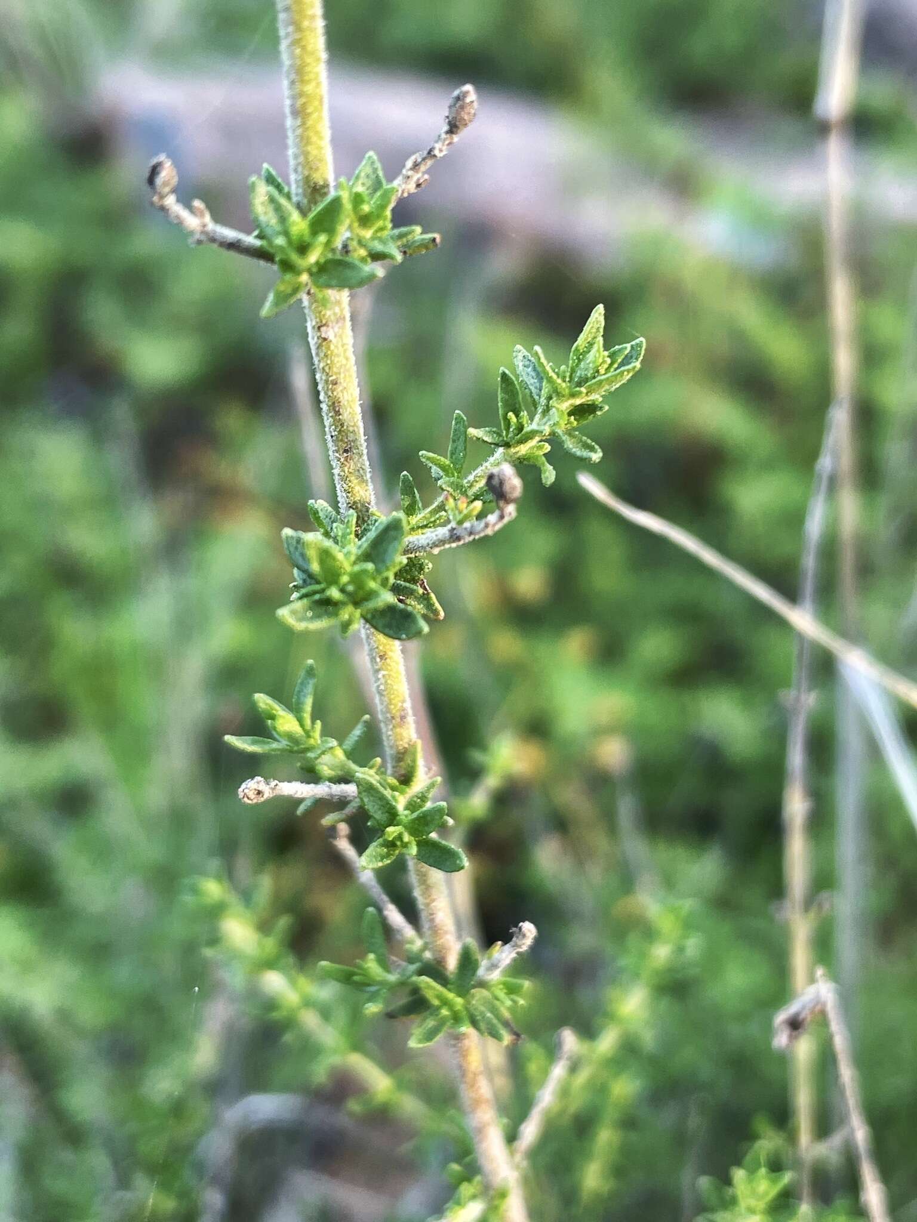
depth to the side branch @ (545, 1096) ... 12.0 cm.
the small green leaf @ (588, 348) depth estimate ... 10.1 cm.
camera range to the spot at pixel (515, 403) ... 10.4 cm.
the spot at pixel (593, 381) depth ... 9.9 cm.
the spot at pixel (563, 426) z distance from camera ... 9.9 cm.
